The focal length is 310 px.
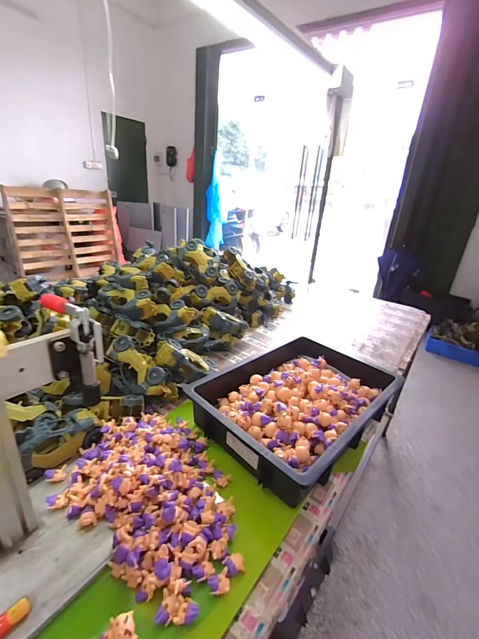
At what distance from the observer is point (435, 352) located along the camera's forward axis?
249.5cm

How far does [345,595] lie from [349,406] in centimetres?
78.2

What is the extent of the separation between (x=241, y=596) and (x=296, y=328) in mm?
968

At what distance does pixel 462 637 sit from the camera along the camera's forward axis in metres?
0.903

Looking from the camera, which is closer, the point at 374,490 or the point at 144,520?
the point at 144,520

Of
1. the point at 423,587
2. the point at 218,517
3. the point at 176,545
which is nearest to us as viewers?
the point at 176,545

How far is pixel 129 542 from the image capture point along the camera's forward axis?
0.430m

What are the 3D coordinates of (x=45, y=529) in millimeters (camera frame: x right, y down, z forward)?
(-292, 315, 459)

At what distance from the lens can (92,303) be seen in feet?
2.938

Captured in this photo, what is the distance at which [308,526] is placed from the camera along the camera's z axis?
50.7cm

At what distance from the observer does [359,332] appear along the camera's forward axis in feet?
4.050

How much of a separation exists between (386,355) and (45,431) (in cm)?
99.4

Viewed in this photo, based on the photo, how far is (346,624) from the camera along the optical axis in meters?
0.934

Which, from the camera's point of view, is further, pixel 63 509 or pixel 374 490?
pixel 374 490

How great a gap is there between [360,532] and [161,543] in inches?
42.84

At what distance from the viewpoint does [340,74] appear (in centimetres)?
122.6

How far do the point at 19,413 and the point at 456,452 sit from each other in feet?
6.166

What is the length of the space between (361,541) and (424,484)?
457mm

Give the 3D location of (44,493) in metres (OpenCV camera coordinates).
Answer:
(-0.328, 0.293, 0.514)

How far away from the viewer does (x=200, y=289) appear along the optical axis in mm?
967

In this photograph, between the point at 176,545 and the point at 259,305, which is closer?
the point at 176,545

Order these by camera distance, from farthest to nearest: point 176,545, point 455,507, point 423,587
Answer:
point 455,507 → point 423,587 → point 176,545

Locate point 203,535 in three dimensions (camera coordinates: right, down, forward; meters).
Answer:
(-0.053, 0.320, 0.453)
